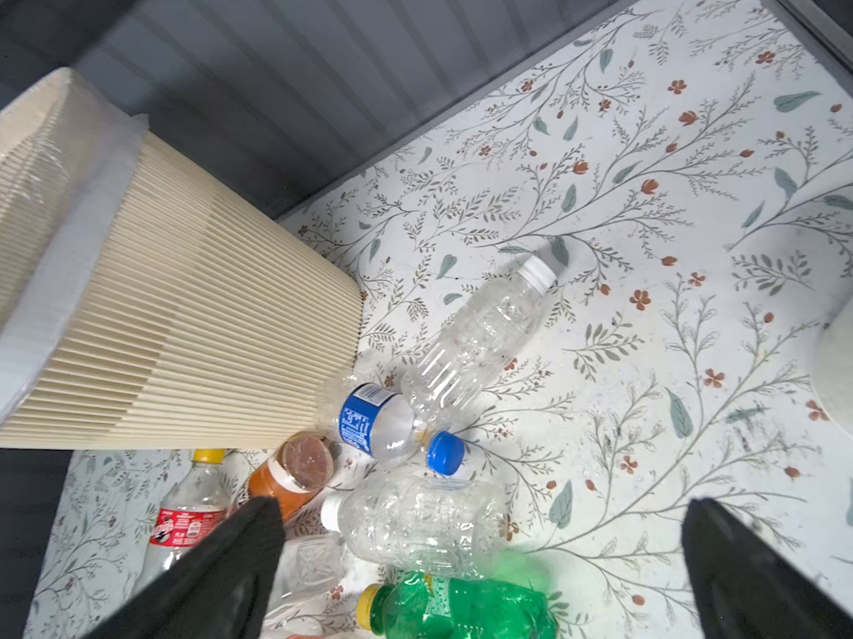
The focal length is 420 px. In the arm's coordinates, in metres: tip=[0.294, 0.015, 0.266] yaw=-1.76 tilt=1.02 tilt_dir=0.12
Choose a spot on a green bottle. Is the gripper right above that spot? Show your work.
Green bottle: at (444, 620)
Where the gripper would land: (636, 517)
Error right in the picture ≈ -0.141 m
Error up in the picture ≈ -0.062 m
Picture right, in the arm's axes = (cos(yaw), sin(yaw)) = (cos(-1.76), sin(-1.76)) = (-0.188, -0.982)
Picture up, in the arm's axes = (-sin(yaw), cos(yaw)) = (0.982, -0.188)
Move = error right × picture right + error up × picture up = -0.141 × (-0.188, -0.982) + (-0.062) × (0.982, -0.188) = (-0.034, 0.150) m
New position = tip + move = (0.294, 0.015) + (-0.034, 0.150) = (0.260, 0.165) m
Length of the move = √((-0.034)² + 0.150²) = 0.154 m
Lined up (within 0.02 m)? 0.154 ≥ 0.02, so no
